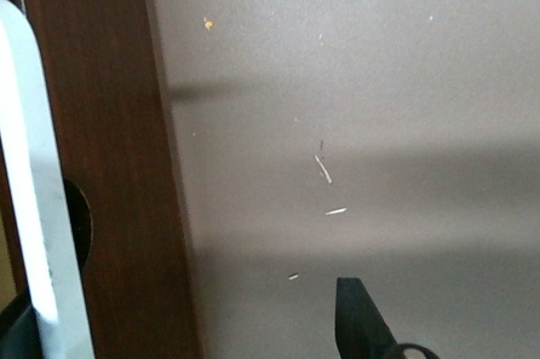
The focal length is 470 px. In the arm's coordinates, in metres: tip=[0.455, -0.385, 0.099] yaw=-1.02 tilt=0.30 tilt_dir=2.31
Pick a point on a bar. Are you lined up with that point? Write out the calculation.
Bar: pixel (30, 180)
Spot straight below the gripper: (266, 193)
Error right in the picture ≈ -0.027 m
Error up in the picture ≈ 0.051 m
Picture right, in the arm's axes = (cos(yaw), sin(yaw)) = (cos(-1.02), sin(-1.02)) = (0.523, -0.852)
Picture up, in the arm's axes = (-sin(yaw), cos(yaw)) = (0.852, 0.523)
Move = error right × picture right + error up × picture up = -0.027 × (0.523, -0.852) + 0.051 × (0.852, 0.523) = (0.029, 0.050) m
Goal = tip + move = (0.455, -0.385) + (0.029, 0.050) = (0.484, -0.335) m
Length of the move = √(0.029² + 0.050²) = 0.058 m
Lined up (within 0.02 m)? 0.058 ≥ 0.02, so no
